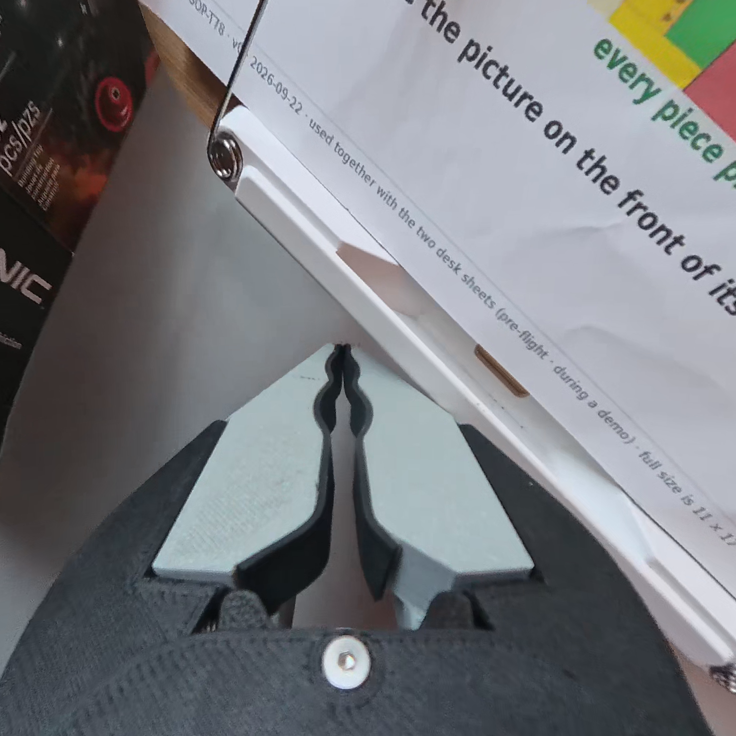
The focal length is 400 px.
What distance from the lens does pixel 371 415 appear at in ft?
0.324

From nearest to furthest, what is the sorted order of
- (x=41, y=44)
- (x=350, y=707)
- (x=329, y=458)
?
(x=350, y=707) < (x=329, y=458) < (x=41, y=44)

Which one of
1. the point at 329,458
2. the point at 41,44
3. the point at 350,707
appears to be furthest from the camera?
the point at 41,44

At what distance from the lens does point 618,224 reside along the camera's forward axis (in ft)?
0.244

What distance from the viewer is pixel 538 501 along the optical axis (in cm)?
7.8

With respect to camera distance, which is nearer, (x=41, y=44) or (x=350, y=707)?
(x=350, y=707)

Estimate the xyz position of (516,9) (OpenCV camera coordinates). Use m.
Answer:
(0.024, -0.058, 0.071)

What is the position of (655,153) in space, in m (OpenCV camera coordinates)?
(0.045, -0.034, 0.069)

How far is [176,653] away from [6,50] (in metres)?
0.169

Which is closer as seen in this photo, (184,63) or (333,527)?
(184,63)

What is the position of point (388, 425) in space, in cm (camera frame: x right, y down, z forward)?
(0.4, 1.4, 9.5)

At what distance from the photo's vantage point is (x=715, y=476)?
0.270ft

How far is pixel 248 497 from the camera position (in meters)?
0.074

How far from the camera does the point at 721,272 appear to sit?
71 millimetres

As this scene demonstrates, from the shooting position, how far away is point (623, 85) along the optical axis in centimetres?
6.8

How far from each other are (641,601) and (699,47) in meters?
0.081

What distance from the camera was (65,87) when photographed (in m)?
0.142

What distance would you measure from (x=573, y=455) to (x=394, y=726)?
0.073 metres

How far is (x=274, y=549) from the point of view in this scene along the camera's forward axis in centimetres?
6.5

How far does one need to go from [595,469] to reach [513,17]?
0.091 metres

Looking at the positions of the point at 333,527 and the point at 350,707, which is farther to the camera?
the point at 333,527

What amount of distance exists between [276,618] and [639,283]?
156mm
